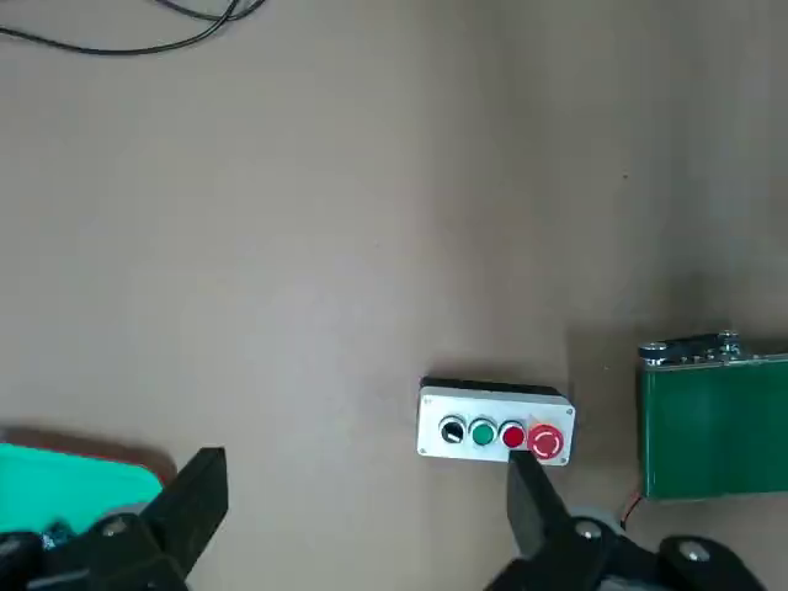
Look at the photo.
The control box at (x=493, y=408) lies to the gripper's right.
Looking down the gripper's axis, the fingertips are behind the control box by 36.0 centimeters.
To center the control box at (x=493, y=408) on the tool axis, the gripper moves 10.9 centimeters right and 11.2 centimeters down.
